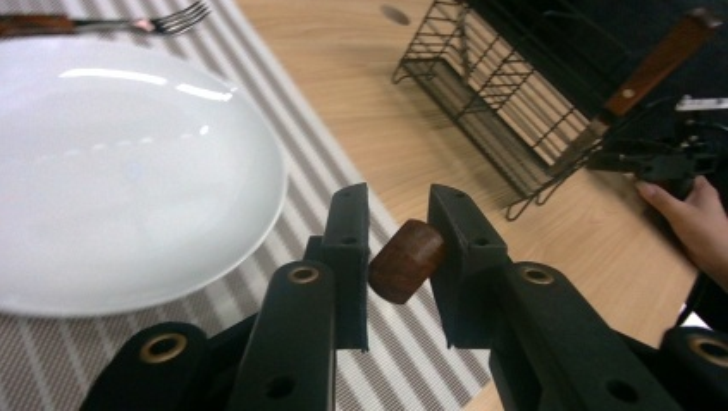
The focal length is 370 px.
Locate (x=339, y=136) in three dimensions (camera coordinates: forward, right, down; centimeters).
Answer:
(33.6, -2.1, -6.2)

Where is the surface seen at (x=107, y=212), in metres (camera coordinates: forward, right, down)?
(0.211, -0.146, 0.004)

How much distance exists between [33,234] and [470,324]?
219mm

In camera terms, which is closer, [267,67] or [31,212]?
[31,212]

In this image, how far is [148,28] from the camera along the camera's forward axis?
0.310m

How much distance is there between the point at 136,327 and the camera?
0.607ft

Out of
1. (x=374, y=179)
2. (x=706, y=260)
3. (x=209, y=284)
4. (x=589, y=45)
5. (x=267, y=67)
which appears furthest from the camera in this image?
(x=589, y=45)

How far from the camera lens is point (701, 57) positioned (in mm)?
1055

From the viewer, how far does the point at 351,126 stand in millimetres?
352

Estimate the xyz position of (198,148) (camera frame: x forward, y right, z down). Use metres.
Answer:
(0.261, -0.116, -0.040)

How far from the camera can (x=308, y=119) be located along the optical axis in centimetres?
33.1

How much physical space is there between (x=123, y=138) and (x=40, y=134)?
1.63 inches

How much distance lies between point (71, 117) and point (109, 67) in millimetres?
49

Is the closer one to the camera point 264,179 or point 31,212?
point 31,212

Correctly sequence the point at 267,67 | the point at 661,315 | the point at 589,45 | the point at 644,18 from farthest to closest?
the point at 589,45 > the point at 644,18 > the point at 661,315 > the point at 267,67

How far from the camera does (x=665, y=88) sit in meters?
1.128

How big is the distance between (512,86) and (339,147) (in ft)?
1.176

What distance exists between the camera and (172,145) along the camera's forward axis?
253 mm

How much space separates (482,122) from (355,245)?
1.387ft

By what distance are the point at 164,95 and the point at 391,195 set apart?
0.190 metres

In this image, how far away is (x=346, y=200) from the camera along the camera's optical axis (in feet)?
0.324

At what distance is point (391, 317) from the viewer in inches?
9.81
